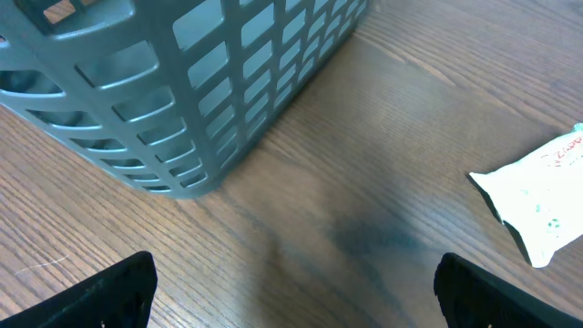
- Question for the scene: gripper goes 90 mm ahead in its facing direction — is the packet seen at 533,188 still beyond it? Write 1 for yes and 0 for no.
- 1
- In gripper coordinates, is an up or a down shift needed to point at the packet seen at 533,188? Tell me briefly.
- Move down.
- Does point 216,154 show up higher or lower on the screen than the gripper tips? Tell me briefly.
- In the camera image, point 216,154 appears higher than the gripper tips.
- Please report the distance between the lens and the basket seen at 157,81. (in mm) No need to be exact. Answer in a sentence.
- From the lens, the basket seen at 157,81 is about 108 mm away.
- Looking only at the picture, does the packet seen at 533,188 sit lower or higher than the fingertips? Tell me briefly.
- The packet seen at 533,188 is higher in the picture.
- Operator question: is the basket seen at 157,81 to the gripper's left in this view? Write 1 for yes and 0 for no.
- 1
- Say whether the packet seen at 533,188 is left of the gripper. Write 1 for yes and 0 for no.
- 0
